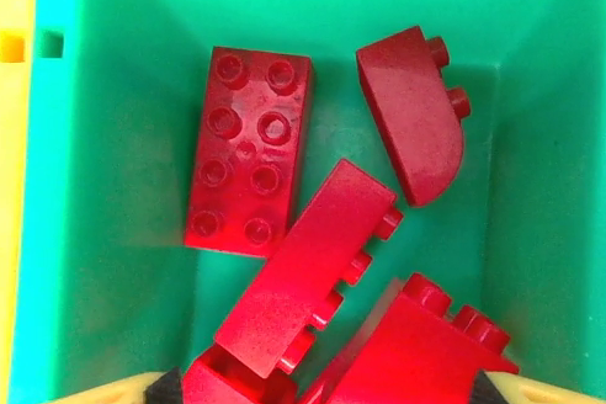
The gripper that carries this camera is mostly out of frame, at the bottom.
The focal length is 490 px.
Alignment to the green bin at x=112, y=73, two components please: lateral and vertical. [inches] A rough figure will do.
Left: 2 in / up: 2 in

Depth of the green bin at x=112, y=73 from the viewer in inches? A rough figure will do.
About 4 in

